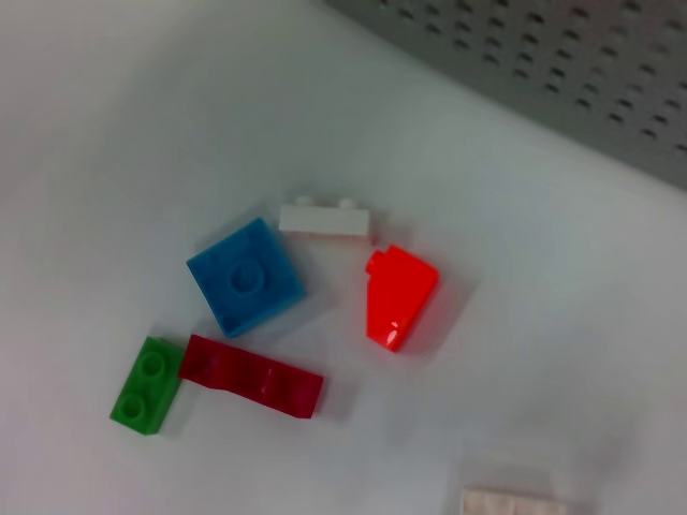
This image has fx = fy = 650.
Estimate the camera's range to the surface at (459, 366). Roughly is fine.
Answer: 22 cm
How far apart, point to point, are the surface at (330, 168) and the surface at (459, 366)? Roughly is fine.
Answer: 9 cm
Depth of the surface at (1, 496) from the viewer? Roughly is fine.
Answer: 24 cm
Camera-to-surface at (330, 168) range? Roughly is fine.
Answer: 24 cm
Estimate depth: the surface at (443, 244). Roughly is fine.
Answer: 23 cm
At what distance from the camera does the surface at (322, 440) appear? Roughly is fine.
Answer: 22 cm
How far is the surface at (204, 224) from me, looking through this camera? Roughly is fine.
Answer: 25 cm
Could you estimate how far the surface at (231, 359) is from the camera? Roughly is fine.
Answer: 23 cm
